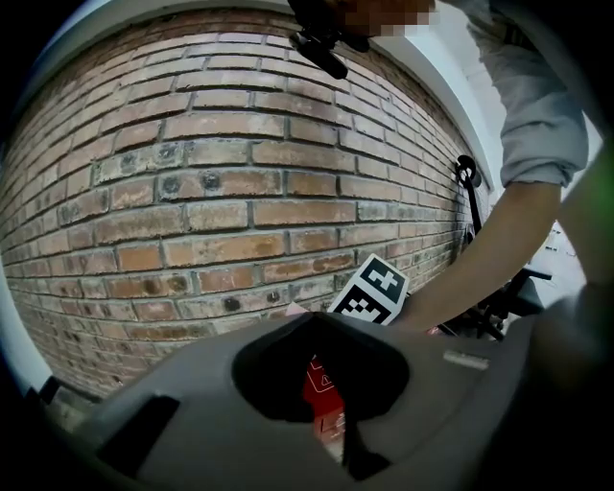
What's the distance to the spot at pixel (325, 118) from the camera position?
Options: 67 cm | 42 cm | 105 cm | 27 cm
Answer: 27 cm
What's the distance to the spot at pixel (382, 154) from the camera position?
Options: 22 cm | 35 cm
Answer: 35 cm
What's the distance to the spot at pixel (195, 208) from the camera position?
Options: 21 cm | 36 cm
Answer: 21 cm
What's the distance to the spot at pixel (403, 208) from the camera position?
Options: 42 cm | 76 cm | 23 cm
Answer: 42 cm
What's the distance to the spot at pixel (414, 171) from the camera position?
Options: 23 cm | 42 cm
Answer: 42 cm
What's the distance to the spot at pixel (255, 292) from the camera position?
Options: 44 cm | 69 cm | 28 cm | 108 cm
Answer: 28 cm
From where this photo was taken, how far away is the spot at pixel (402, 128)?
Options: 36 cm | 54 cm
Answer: 36 cm
